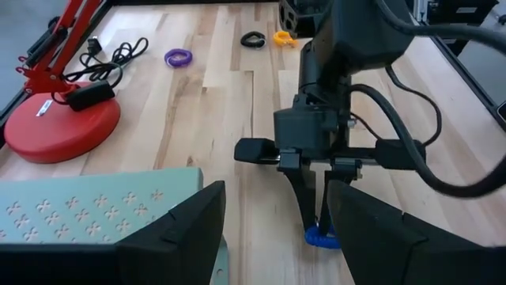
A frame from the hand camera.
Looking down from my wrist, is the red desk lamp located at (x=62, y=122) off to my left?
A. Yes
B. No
A. Yes
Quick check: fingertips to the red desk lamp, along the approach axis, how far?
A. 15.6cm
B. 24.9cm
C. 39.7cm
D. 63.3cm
B. 24.9cm
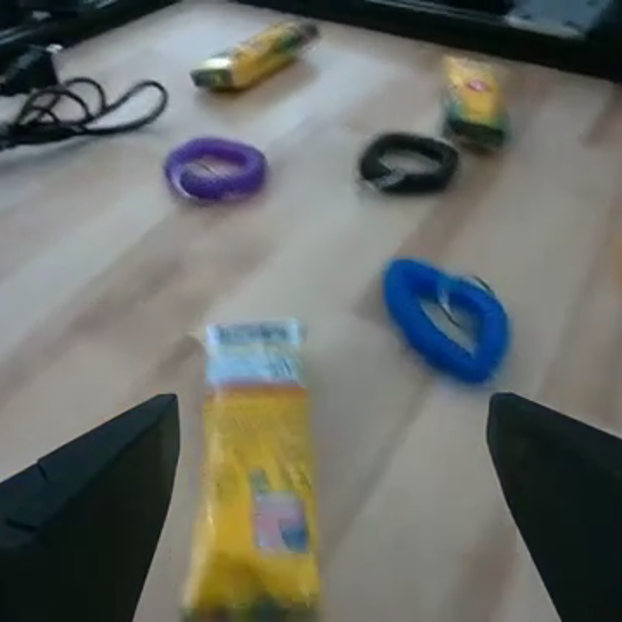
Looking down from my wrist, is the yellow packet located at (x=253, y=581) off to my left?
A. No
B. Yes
B. Yes
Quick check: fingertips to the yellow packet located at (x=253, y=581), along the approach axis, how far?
0.5cm
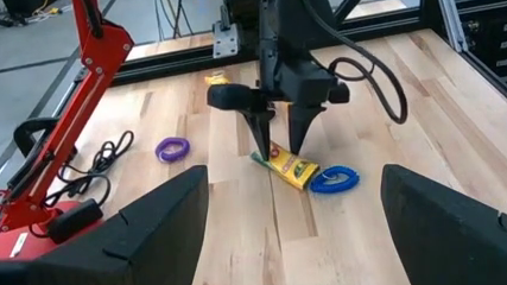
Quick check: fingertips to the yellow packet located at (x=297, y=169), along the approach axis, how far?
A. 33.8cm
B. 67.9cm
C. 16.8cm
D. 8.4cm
A. 33.8cm
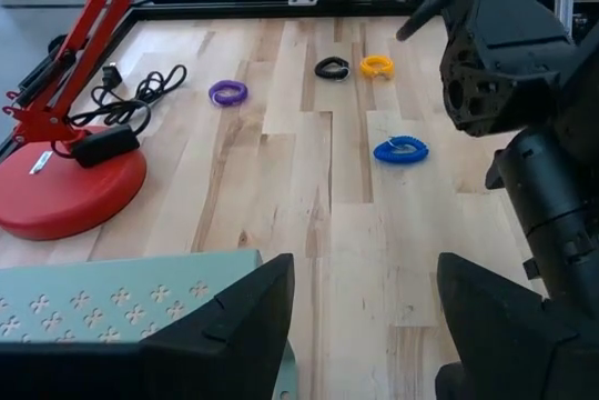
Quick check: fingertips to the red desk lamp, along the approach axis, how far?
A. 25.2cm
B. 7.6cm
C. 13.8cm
A. 25.2cm
